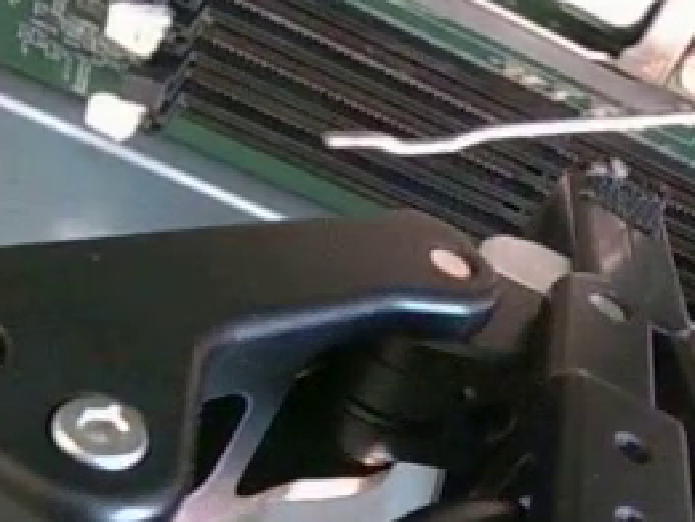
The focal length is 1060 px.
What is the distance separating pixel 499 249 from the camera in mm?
132

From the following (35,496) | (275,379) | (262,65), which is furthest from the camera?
(262,65)

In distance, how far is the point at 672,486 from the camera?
8.7cm

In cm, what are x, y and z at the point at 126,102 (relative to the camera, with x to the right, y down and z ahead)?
(-4.0, -2.9, 20.4)

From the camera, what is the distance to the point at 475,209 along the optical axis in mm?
217

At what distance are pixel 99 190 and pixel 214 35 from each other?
0.126ft

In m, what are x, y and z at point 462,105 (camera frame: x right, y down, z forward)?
(0.022, -0.030, 0.203)

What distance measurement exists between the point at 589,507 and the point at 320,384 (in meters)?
0.037

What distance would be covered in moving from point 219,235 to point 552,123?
0.109 meters

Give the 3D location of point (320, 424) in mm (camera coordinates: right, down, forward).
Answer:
(-3, 17, 110)

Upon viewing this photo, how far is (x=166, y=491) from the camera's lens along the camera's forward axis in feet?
0.244

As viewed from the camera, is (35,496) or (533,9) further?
(533,9)

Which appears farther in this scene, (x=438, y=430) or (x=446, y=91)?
(x=446, y=91)

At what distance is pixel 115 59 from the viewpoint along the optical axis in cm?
21.7

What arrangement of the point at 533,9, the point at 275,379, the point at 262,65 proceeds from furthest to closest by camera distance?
the point at 262,65 > the point at 533,9 > the point at 275,379

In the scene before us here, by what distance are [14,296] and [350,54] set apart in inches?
4.96

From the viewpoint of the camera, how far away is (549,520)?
0.079m

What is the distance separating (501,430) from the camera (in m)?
0.111

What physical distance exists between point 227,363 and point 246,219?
5.24 inches

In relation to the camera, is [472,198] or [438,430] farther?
[472,198]

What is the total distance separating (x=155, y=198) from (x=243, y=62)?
3.4 centimetres

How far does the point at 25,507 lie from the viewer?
0.071m

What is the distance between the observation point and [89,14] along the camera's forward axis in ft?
0.701
